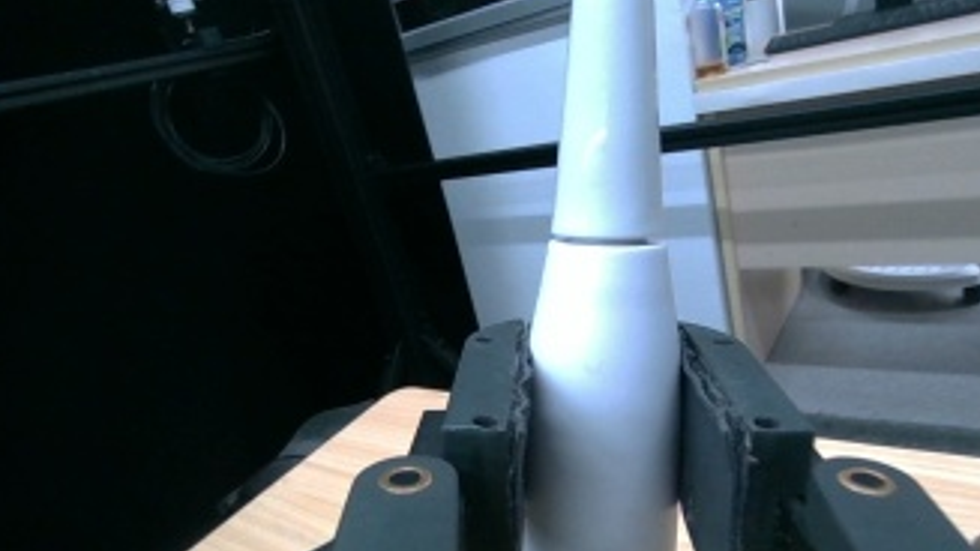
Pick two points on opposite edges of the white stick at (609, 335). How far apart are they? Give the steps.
Physical size ≈ 2.1 cm
Endpoints: (531, 333), (675, 338)
Apparent size = √((675 - 531)² + (338 - 333)²) = 144 px
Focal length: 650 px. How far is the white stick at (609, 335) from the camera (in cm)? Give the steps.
Distance from the camera = focal length · physical size / apparent size = 650 · 2.1 / 144 = 9.5 cm
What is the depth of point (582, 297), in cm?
9.1
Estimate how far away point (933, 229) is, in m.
1.165
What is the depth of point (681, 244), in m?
1.429
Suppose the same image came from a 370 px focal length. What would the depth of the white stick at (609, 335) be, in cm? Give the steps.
Distance from the camera = focal length · physical size / apparent size = 370 · 2.1 / 144 = 5.4 cm
